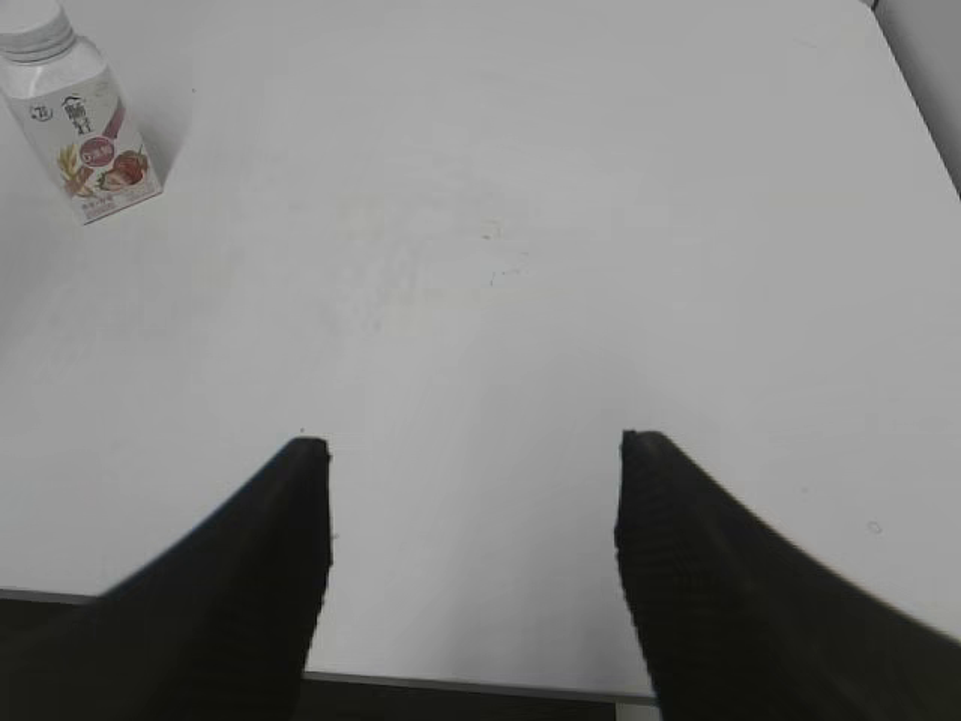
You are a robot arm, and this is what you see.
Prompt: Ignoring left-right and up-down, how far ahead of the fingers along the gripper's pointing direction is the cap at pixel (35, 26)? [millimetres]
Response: 300

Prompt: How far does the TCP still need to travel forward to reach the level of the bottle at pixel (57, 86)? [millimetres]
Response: 303

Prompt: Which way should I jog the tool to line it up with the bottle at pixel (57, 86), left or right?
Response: left

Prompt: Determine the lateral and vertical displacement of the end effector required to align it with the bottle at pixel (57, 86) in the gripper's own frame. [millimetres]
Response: left: 208; up: 31

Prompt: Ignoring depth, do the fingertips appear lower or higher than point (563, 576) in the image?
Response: higher

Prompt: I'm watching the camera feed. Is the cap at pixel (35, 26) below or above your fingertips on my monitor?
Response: above

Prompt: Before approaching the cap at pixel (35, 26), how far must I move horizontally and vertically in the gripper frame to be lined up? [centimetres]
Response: left: 21.1; up: 6.0

